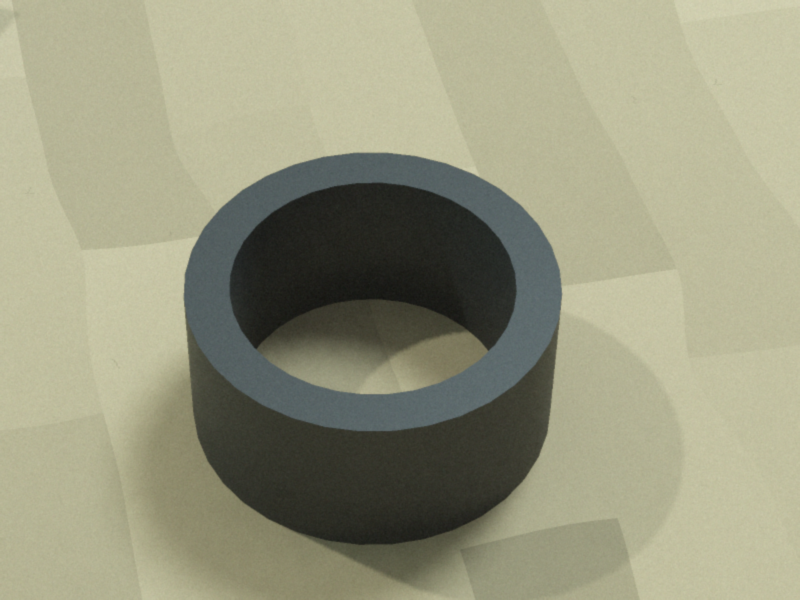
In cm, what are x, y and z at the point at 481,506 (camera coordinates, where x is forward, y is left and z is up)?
(59.5, -2.2, -5.5)

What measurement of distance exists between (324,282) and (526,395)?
89 mm

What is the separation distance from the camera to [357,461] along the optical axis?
565 millimetres

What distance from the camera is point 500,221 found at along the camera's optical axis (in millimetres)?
606

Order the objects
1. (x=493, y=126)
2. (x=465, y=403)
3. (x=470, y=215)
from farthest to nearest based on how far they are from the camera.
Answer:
(x=493, y=126) → (x=470, y=215) → (x=465, y=403)

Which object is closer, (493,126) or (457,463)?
(457,463)

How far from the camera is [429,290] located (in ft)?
2.108

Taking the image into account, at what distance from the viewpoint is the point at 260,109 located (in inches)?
27.74

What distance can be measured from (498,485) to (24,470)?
129 millimetres

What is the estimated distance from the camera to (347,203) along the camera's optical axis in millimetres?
620

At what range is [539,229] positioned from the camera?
604 mm

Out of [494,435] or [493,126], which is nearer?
[494,435]

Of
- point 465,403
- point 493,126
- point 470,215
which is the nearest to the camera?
point 465,403

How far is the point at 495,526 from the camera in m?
0.596

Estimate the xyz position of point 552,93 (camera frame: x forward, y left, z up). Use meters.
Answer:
(0.712, -0.049, 0.066)

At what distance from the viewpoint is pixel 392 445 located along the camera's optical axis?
0.561m

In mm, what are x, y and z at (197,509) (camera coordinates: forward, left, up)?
(599, 54, -56)

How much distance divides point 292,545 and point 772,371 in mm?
148

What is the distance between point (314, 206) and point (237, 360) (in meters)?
0.064

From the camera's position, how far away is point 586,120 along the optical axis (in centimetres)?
70.3

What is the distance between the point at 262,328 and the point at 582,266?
98 millimetres

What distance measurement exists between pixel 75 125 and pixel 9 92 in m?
0.027

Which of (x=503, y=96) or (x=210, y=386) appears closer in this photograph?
(x=210, y=386)
